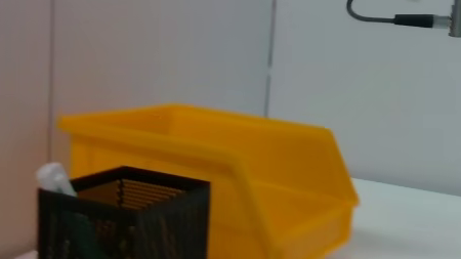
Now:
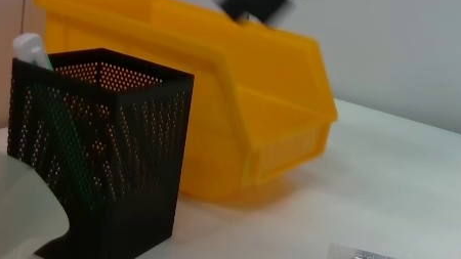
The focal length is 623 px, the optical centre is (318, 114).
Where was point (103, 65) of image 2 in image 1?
[126, 182]
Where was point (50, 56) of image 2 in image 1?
[73, 182]
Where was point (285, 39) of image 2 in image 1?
[299, 132]
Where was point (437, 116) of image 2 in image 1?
out of view
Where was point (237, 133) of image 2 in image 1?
[258, 232]
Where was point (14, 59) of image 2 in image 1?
[39, 189]
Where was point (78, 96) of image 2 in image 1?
[100, 219]
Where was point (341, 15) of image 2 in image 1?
[356, 97]
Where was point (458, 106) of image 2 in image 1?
out of view
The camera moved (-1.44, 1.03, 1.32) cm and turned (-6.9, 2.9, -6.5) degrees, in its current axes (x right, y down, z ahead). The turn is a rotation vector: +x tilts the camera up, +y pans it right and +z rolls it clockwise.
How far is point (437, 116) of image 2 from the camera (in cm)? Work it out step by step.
Match in image 1: out of view, so can't triangulate
Depth by eye ≈ 85.1 cm
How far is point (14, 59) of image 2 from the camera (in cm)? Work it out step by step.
Match in image 1: (39, 189)
Lens distortion: too large to triangulate
Depth by eye ≈ 33.7 cm
